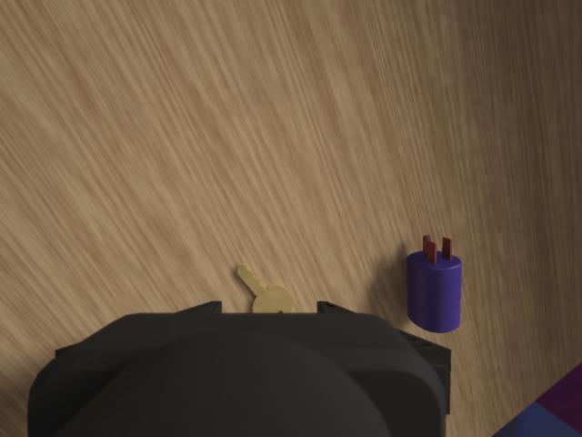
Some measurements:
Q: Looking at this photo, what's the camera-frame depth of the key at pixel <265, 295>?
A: about 6.5 inches
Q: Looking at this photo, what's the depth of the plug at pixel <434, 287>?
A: about 6.8 inches
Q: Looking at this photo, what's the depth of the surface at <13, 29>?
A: about 4.3 inches
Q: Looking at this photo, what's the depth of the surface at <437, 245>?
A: about 8.0 inches
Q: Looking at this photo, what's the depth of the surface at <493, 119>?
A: about 7.8 inches
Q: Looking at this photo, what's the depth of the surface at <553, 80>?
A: about 8.2 inches
